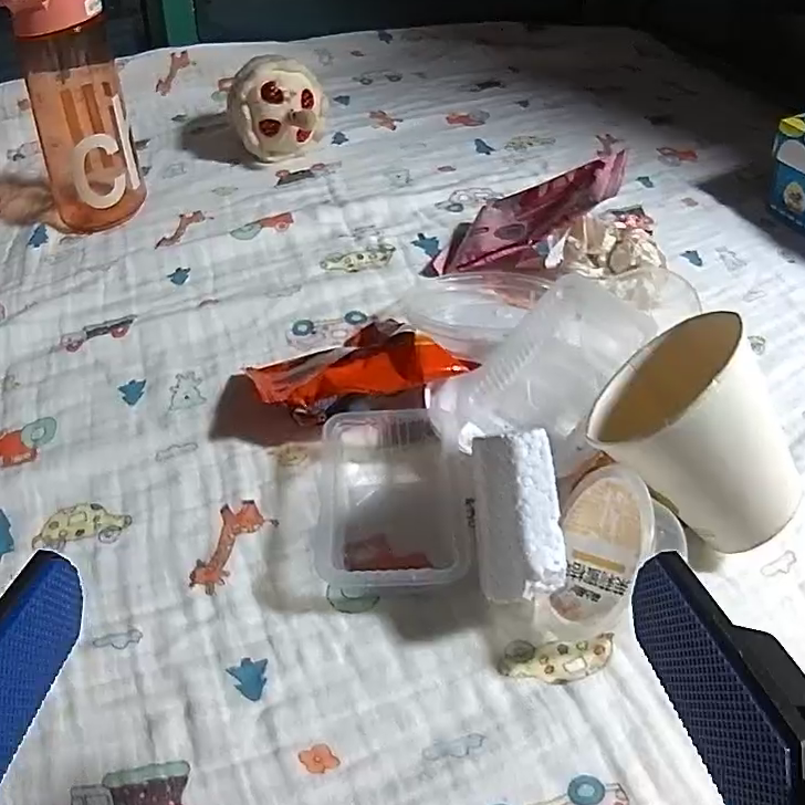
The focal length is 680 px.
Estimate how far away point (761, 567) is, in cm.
25.6
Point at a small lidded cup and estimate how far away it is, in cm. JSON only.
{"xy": [600, 549], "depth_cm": 23.4}
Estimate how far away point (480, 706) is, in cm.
23.0
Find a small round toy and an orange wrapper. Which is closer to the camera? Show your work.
Small round toy: at (281, 110), depth ≈ 51.3 cm
Orange wrapper: at (354, 373), depth ≈ 32.5 cm
Depths: 32.5 < 51.3
Answer: orange wrapper
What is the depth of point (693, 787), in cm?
19.1
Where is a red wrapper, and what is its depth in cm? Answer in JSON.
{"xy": [529, 218], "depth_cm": 40.9}
